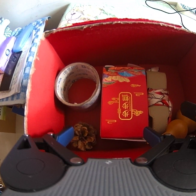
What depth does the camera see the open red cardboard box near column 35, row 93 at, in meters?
0.135 m from the camera.
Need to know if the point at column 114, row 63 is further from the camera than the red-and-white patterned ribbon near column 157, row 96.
yep
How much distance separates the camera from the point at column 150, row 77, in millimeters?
Close to 208 mm.
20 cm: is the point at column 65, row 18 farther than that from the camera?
yep
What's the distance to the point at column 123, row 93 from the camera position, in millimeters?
Roughly 191 mm.
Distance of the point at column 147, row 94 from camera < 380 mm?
yep
